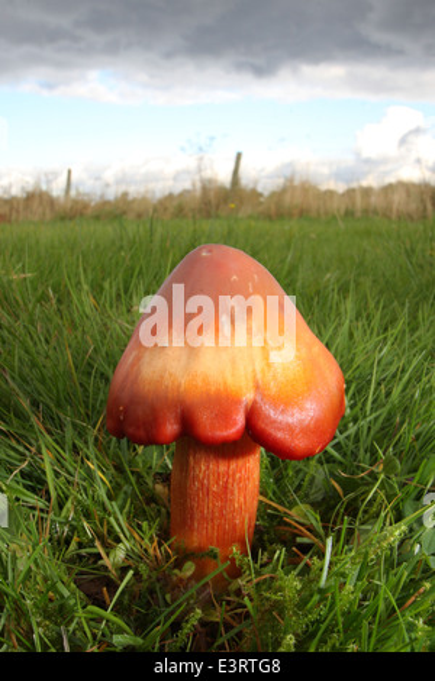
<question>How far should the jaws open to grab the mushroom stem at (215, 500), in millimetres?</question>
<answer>24mm</answer>
